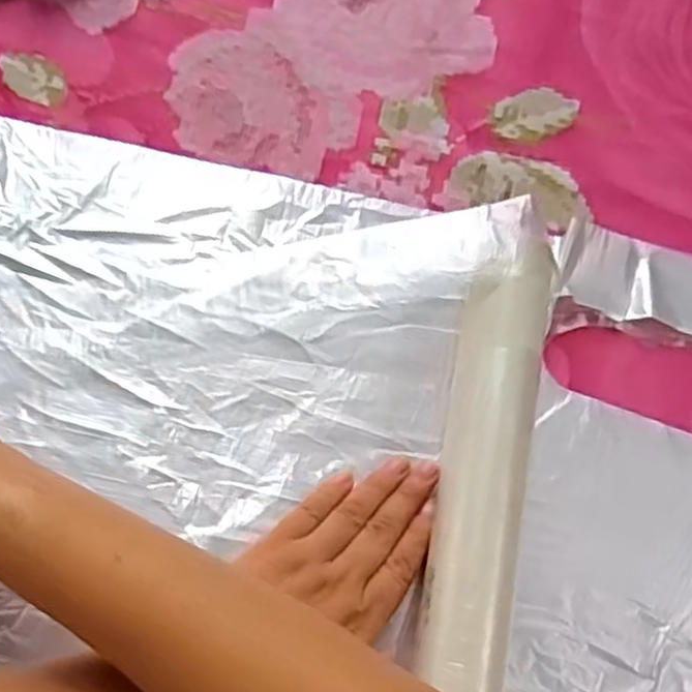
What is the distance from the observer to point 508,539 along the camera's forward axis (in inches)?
13.37

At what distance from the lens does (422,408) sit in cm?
38.7

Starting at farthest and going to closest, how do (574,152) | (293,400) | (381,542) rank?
(574,152) > (293,400) > (381,542)

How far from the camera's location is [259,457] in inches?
14.31

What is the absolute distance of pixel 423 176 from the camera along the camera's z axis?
17.55 inches

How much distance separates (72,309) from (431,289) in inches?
7.15

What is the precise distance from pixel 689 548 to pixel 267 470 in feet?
0.692

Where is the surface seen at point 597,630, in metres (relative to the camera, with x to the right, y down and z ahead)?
(0.118, 0.138, 0.362)

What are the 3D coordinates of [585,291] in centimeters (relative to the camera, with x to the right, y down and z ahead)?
(12.2, -2.3, 42.6)

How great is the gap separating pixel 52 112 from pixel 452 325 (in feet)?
0.806

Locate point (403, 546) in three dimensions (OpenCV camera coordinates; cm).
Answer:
(2.6, 9.5, 34.7)

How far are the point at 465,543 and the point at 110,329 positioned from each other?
203 millimetres

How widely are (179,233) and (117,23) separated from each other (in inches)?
5.34

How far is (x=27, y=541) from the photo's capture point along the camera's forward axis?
23.1 cm

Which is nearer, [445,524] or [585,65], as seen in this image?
[445,524]

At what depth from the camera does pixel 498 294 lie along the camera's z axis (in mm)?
388

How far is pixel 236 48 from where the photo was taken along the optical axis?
1.499 ft

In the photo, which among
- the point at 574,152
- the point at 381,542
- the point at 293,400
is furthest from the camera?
the point at 574,152

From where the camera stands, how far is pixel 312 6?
18.81 inches

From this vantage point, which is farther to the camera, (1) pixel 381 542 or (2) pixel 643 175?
(2) pixel 643 175

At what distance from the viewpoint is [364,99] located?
0.459m

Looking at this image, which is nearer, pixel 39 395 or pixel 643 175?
pixel 39 395

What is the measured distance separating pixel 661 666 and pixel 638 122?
0.301 meters
